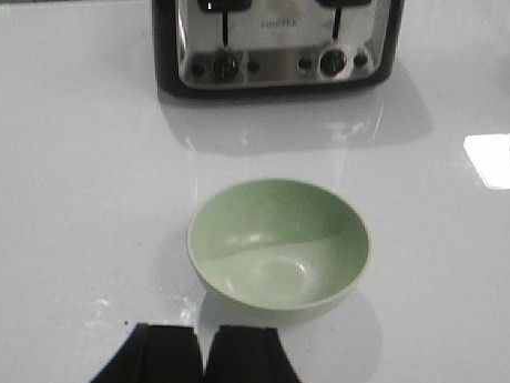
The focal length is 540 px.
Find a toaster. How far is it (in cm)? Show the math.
Pixel: (217, 47)
Edges: (154, 48), (395, 48)
Size in the image = 395 − 154 = 241 px
Physical size ≈ 25.6 cm
Distance = focal length × physical size ÷ size in the image = 540 × 25.6 ÷ 241 = 57.4 cm
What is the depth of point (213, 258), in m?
0.444
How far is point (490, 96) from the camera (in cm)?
60.8
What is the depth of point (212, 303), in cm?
43.2
